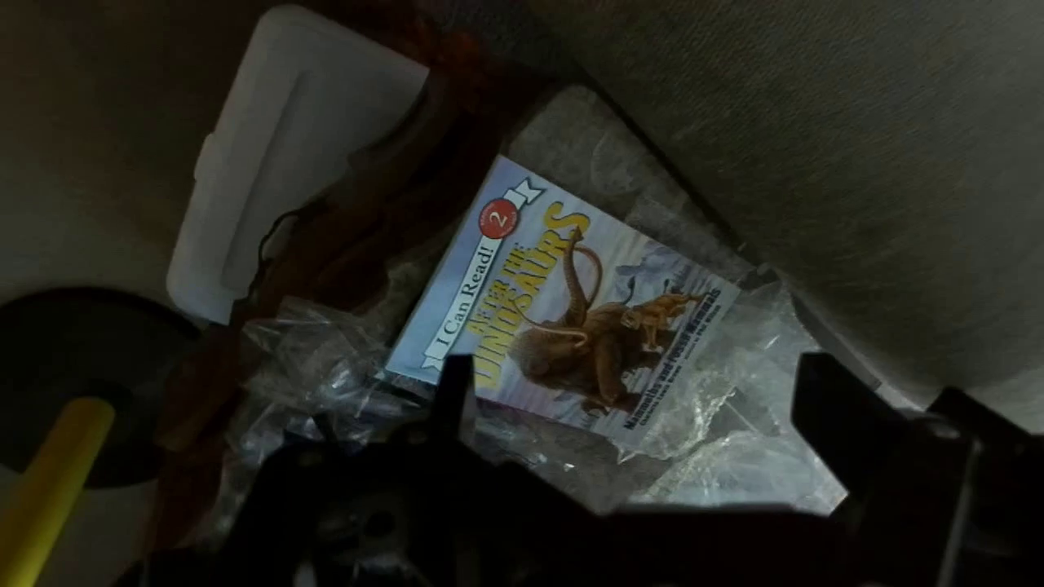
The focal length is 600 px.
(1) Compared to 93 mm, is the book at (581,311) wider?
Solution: yes
